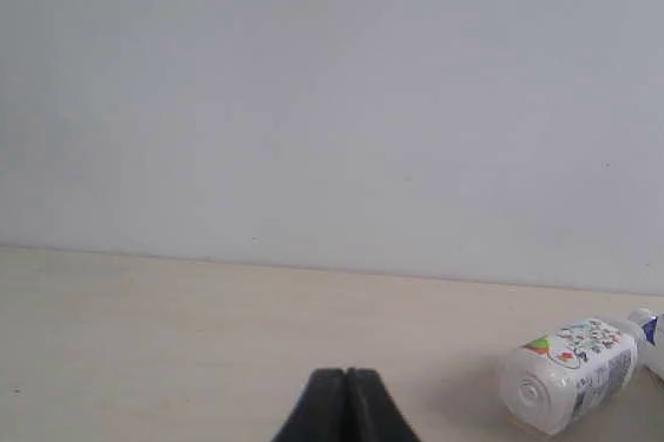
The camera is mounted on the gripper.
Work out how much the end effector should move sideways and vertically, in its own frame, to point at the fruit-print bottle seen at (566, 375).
17.0 cm right, 17.3 cm down.
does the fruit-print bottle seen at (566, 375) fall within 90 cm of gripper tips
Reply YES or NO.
YES.
